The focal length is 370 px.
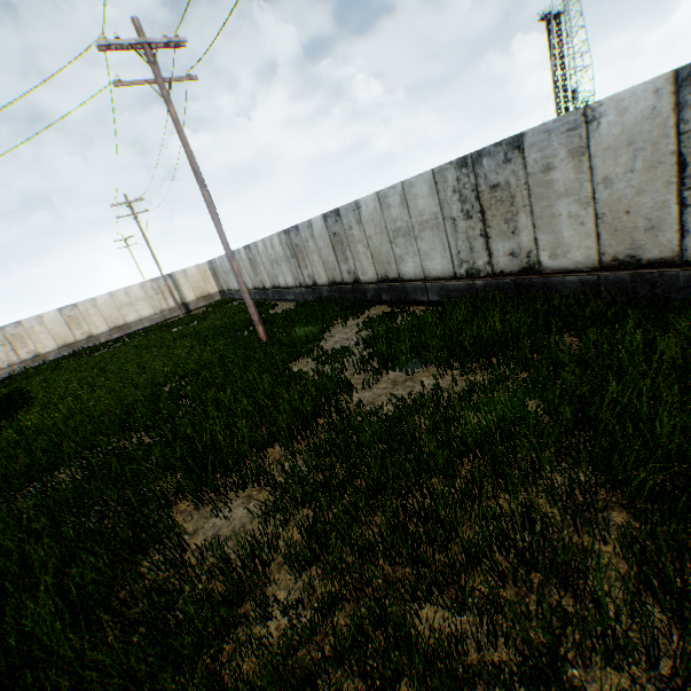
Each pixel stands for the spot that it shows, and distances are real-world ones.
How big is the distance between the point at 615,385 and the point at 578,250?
3.80 metres

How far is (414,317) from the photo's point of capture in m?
9.55

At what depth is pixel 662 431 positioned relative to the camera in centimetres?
370

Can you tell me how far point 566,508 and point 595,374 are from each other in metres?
2.25

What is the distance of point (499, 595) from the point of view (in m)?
2.95

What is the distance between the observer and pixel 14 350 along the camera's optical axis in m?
27.9

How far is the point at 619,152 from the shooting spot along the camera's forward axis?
20.2ft

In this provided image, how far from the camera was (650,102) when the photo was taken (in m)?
5.61

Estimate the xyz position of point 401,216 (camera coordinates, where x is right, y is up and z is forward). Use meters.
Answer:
(1.70, 3.90, 11.01)

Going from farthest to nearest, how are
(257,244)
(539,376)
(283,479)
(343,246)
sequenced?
(257,244) > (343,246) > (539,376) > (283,479)

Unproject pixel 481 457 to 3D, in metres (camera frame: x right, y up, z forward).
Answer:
(1.58, -1.30, 4.23)

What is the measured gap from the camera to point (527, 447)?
13.5 feet

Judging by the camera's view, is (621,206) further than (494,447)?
Yes

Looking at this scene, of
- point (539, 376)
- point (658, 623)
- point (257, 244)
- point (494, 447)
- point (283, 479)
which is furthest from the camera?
point (257, 244)

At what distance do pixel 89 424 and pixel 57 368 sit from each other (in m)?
18.4

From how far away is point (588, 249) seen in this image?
23.6 feet

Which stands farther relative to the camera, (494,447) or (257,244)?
(257,244)

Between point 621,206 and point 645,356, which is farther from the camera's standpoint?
point 621,206

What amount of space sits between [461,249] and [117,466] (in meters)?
9.29

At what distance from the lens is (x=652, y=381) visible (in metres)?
4.57

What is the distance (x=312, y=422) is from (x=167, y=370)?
337 inches

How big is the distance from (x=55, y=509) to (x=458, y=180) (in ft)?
34.5

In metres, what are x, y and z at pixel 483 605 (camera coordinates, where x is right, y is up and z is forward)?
(1.07, -2.03, 2.84)
